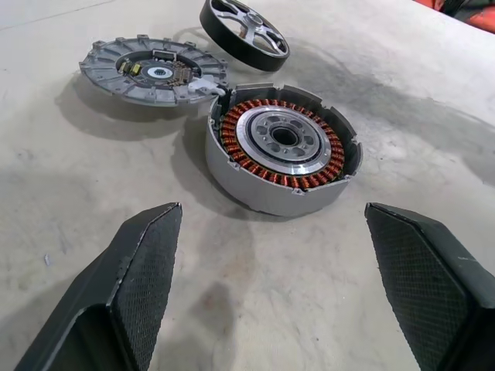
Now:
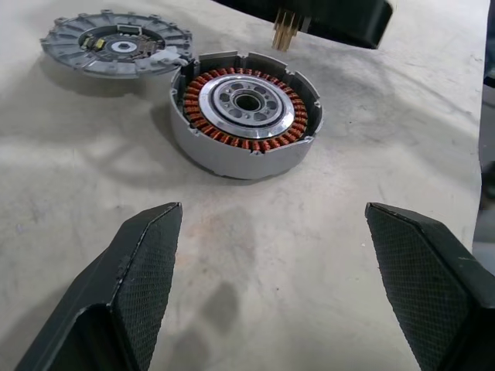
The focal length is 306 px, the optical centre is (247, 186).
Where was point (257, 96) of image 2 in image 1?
[294, 130]
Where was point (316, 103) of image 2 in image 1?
[353, 140]
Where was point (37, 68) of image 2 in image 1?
[70, 89]
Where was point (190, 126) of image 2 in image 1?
[230, 159]
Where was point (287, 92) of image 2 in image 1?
[322, 126]
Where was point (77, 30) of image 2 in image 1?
[115, 54]
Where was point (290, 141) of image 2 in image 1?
[328, 178]
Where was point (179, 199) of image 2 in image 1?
[212, 234]
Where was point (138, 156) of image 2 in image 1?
[170, 186]
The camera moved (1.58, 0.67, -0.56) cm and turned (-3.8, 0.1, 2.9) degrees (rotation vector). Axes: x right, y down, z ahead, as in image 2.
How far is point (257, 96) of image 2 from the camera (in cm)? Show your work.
In image 1: (294, 130)
Lens distortion: small
Without the rotation = (294, 130) rotated by (3.8, -0.1, -2.9) degrees = (291, 106)
Parallax in x = 291 - 257 = 34 px
Pixels from centre = 291 - 247 = 44 px
Depth = (focal length * move right - pixels from centre * move ahead) / parallax = (306 * 1.58 - 44 * (-0.56)) / 34 = (483.48 - (-24.64)) / 34 = 508.12 / 34 = 14.9 cm
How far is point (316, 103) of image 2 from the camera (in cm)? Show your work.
In image 1: (353, 140)
Lens distortion: small
Without the rotation = (353, 140) rotated by (3.8, -0.1, -2.9) degrees = (351, 114)
Parallax in x = 351 - 316 = 35 px
Pixels from centre = 351 - 247 = 104 px
Depth = (focal length * move right - pixels from centre * move ahead) / parallax = (306 * 1.58 - 104 * (-0.56)) / 35 = (483.48 - (-58.24)) / 35 = 541.72 / 35 = 15.5 cm
